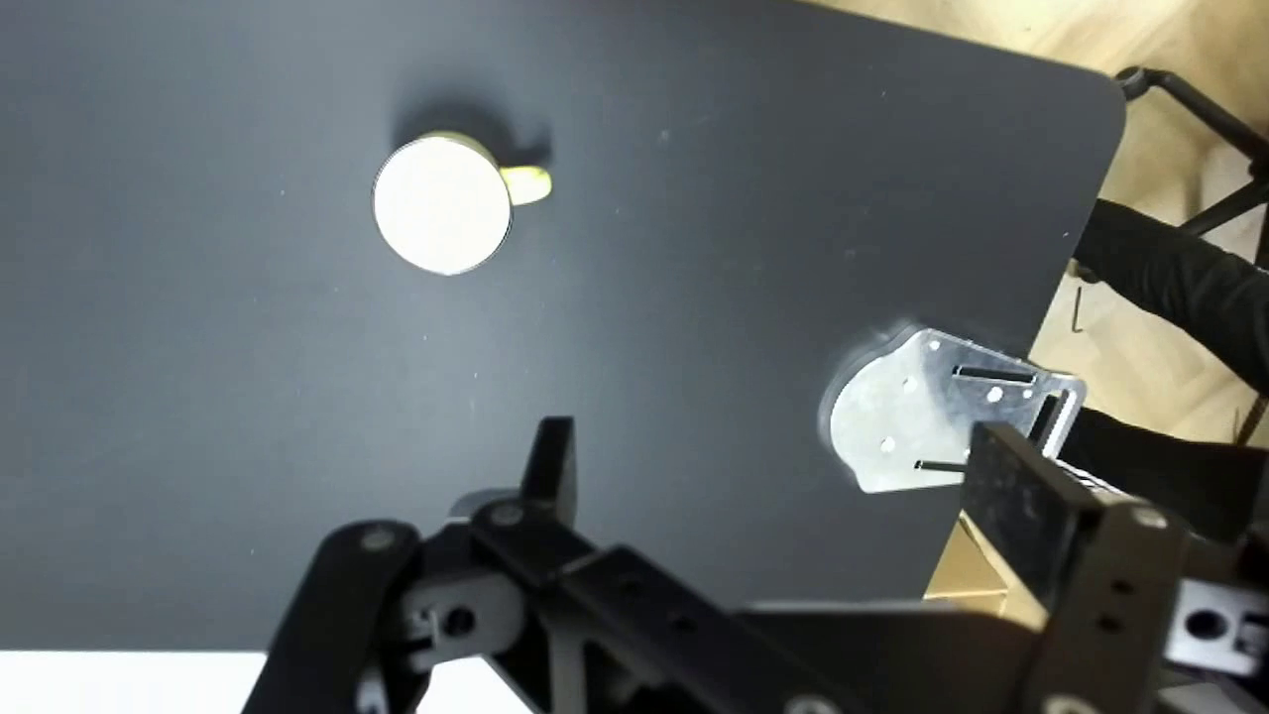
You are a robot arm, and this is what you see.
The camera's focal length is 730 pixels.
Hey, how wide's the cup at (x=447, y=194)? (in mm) Approximately 90 millimeters.
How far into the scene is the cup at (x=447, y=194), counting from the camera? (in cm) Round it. Approximately 51 centimeters.
